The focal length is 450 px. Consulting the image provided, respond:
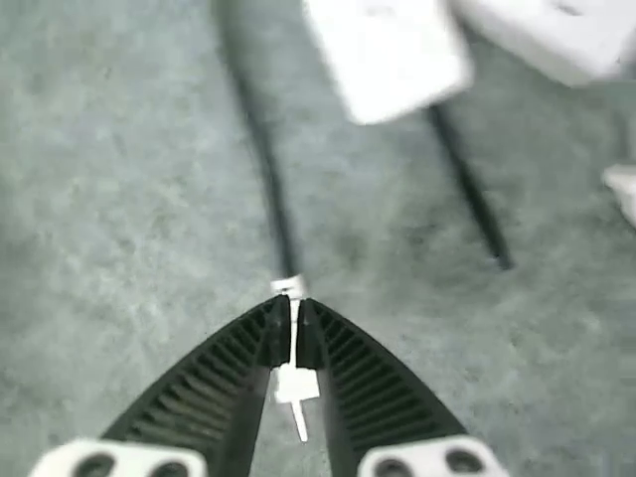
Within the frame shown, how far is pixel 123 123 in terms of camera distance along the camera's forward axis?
0.14 metres

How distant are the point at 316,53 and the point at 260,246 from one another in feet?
0.21

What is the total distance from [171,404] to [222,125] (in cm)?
8.7

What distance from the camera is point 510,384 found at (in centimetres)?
15.4

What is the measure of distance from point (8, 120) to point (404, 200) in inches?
5.07

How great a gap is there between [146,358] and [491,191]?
12.7 cm

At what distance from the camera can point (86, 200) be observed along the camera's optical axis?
0.15m

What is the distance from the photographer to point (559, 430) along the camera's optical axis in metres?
0.16

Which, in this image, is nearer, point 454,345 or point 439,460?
point 439,460

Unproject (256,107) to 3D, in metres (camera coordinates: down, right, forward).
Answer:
(-0.041, -0.022, 0.140)

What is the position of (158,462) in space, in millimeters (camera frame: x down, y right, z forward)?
(36, -27, 71)

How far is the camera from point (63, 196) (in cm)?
14.6

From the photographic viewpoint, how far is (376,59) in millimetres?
117

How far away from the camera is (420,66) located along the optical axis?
0.378 ft

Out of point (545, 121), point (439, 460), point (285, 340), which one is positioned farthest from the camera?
point (545, 121)

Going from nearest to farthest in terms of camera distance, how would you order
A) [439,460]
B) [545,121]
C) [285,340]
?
1. [439,460]
2. [285,340]
3. [545,121]

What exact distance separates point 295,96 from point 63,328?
0.361ft

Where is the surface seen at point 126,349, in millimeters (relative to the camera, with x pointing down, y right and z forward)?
(38, -68, 153)

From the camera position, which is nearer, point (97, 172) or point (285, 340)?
point (285, 340)

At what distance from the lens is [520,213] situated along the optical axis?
14.4cm

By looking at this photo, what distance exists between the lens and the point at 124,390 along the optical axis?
0.15m

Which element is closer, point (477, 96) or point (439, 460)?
point (439, 460)

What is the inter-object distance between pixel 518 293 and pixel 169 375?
11.1 cm
